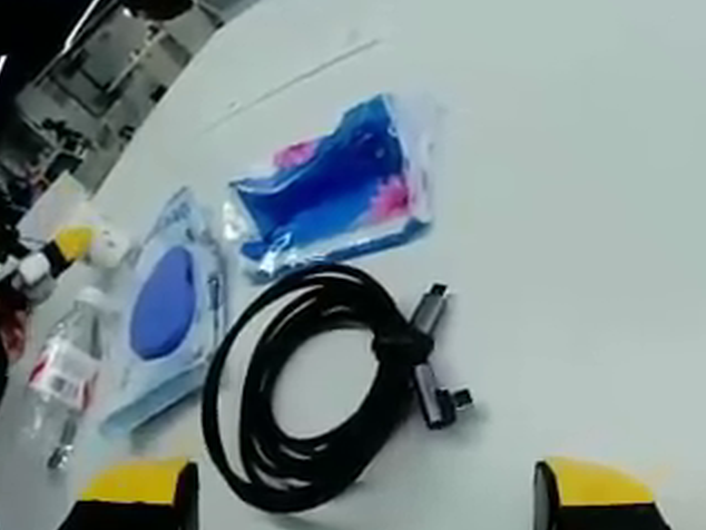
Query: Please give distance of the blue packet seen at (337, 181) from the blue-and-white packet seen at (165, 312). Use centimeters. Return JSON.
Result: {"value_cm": 16.5}
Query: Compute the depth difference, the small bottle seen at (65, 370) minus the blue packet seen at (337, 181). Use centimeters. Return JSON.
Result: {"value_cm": 7.8}
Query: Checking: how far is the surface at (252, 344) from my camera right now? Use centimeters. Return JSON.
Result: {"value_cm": 26.0}
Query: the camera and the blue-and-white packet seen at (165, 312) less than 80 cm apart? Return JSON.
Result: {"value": true}
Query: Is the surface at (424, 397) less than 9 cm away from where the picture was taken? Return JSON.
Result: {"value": false}
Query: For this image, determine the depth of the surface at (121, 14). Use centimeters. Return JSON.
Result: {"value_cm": 439.5}
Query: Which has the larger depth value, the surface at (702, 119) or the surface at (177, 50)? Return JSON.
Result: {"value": "surface at (177, 50)"}
